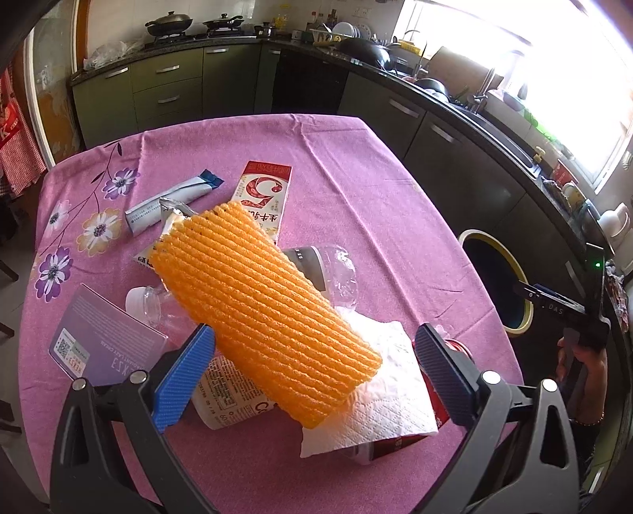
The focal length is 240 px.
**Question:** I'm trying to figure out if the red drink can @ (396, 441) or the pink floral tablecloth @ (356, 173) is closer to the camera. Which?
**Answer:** red drink can

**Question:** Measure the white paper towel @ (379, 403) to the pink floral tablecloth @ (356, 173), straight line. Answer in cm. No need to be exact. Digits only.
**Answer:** 31

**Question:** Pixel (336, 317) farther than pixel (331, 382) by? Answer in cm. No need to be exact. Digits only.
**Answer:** 2

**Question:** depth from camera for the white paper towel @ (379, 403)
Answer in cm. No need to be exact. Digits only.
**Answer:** 11

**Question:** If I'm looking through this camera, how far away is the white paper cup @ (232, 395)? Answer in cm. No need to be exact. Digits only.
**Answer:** 12

